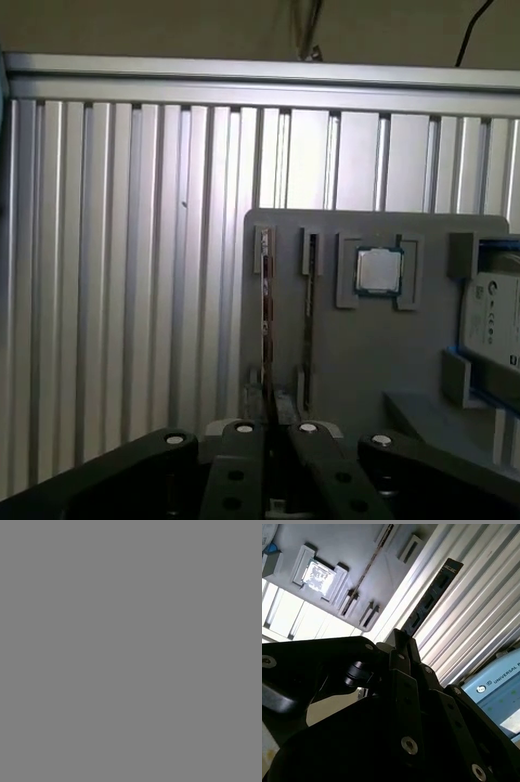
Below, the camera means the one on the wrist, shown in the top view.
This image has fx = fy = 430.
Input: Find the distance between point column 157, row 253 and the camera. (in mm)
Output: 344 mm
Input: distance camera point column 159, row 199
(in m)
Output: 0.343 m
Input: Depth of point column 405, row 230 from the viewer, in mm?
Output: 338 mm
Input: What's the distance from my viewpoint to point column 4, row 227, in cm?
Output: 34.0 cm
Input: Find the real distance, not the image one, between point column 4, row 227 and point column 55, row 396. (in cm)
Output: 14.7 cm
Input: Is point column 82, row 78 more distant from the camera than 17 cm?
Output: yes
